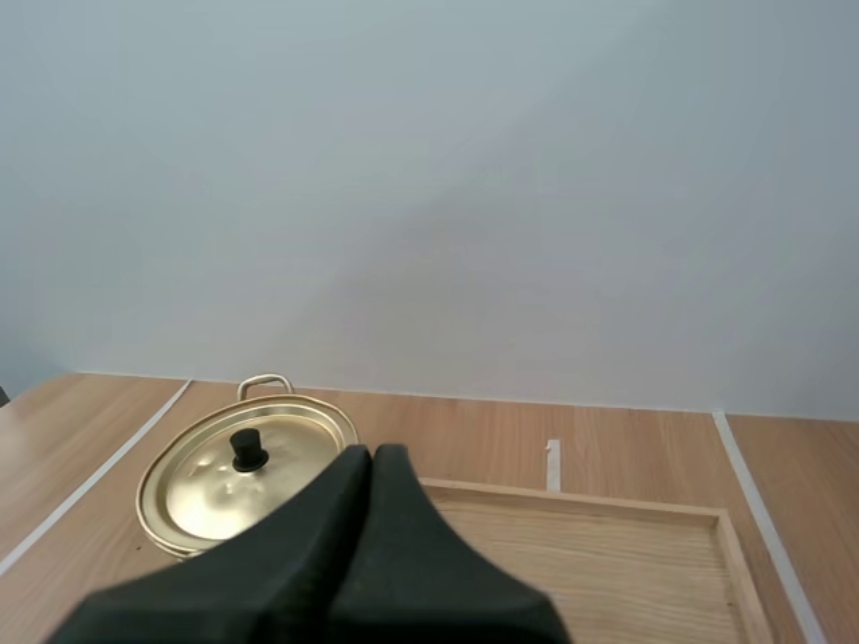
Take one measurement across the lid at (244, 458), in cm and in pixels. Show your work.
Physical span ≈ 16.4 cm
Opposite edges: (150, 537), (314, 400)
Span in the image = √((314 − 150)² + (537 − 400)²) = 214 px
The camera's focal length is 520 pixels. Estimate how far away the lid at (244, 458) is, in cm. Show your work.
Depth = focal length × physical span ÷ span in the image = 520 × 16.4 ÷ 214 = 39.9 cm
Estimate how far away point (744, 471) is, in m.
0.456
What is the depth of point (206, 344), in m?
0.627
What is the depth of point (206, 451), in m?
0.432
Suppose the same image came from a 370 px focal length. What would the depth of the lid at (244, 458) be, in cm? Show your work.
Depth = focal length × physical span ÷ span in the image = 370 × 16.4 ÷ 214 = 28.4 cm
